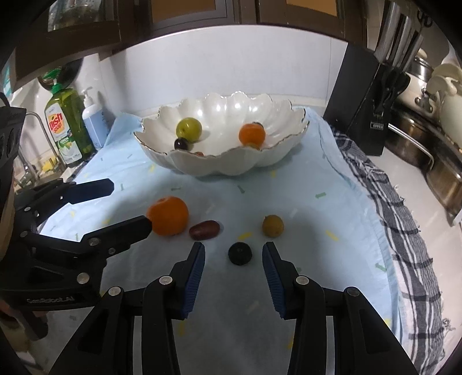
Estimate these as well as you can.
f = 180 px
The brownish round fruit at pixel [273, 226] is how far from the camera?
169 mm
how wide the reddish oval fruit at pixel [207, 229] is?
18 mm
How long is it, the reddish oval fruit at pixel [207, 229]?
32 mm
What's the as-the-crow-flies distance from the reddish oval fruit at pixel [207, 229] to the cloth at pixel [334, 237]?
132 mm
